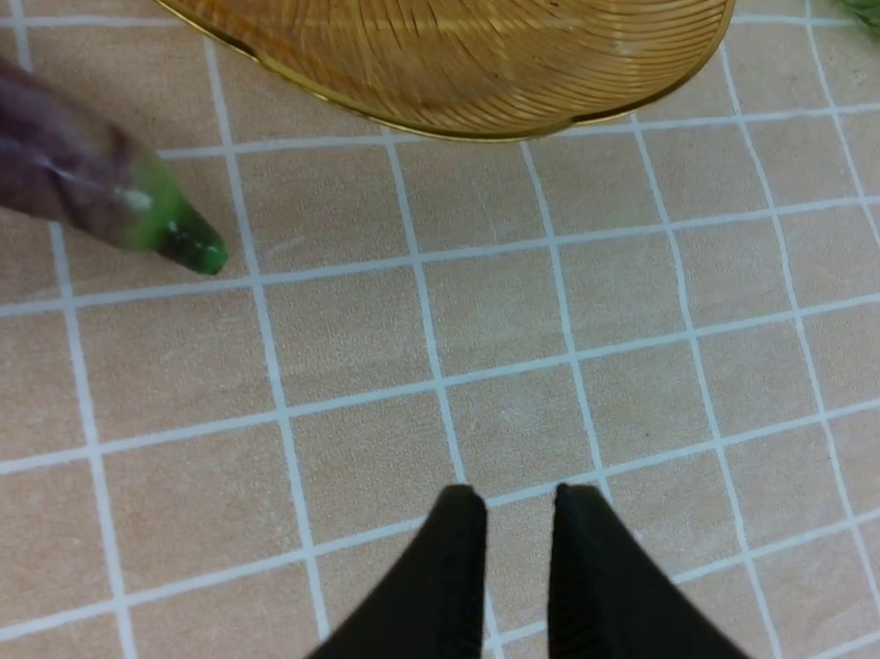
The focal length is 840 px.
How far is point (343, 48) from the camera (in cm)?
26.6
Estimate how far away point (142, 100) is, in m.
0.241
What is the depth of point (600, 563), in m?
0.092
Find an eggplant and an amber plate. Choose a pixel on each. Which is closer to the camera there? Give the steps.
Eggplant: pixel (10, 145), depth ~ 19.6 cm
Amber plate: pixel (460, 66), depth ~ 28.3 cm
Comparison: 19.6 < 28.3
Answer: eggplant
